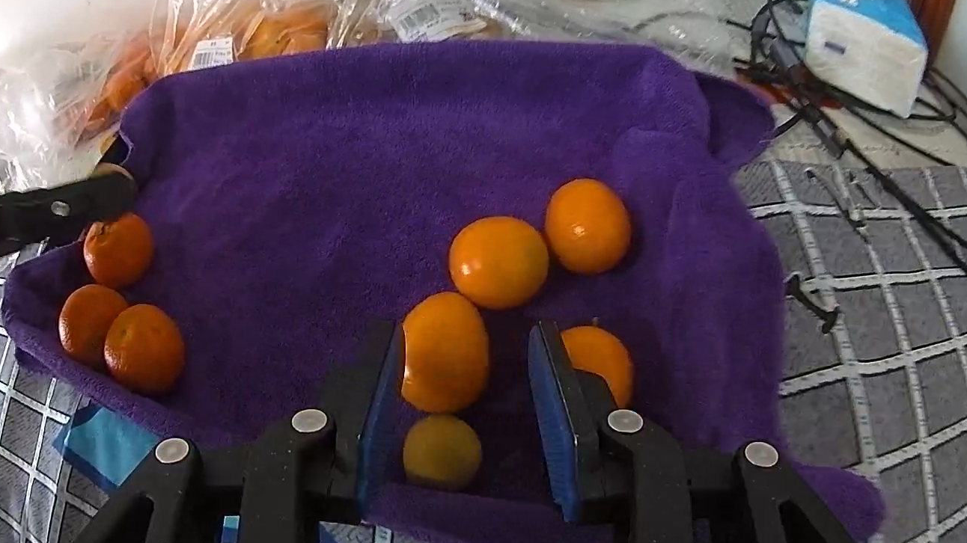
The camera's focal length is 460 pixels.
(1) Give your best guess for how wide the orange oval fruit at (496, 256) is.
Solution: Around 3.3 cm, I'd say.
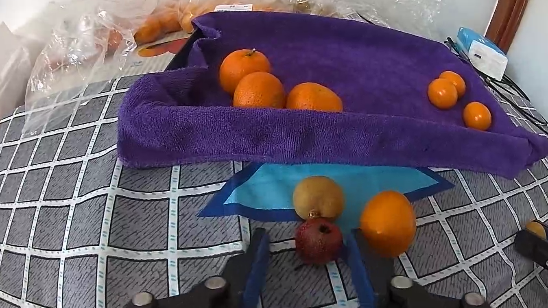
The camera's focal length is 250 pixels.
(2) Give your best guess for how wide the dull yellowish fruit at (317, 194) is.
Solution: Around 2.6 cm, I'd say.
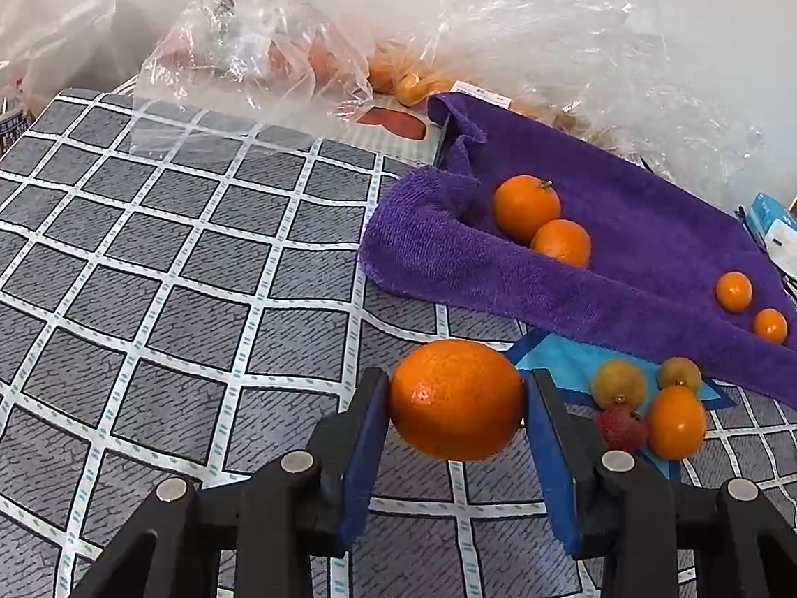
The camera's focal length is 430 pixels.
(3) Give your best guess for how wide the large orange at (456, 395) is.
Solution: Around 3.5 cm, I'd say.
